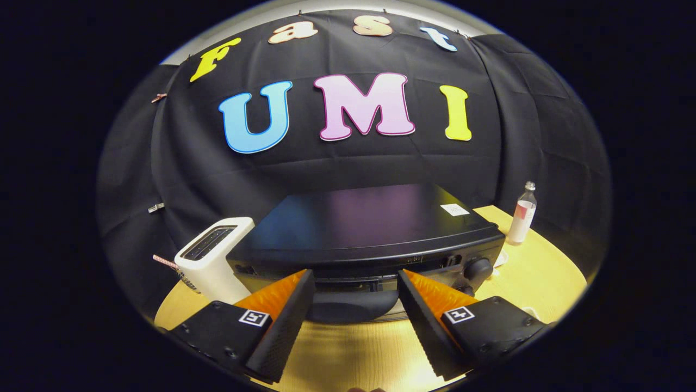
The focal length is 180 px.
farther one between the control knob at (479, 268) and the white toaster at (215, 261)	the white toaster
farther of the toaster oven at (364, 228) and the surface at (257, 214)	the surface at (257, 214)
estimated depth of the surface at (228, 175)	57.9cm
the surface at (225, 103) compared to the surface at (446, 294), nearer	the surface at (446, 294)
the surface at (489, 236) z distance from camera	14.6cm
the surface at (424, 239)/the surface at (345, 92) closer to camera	the surface at (424, 239)
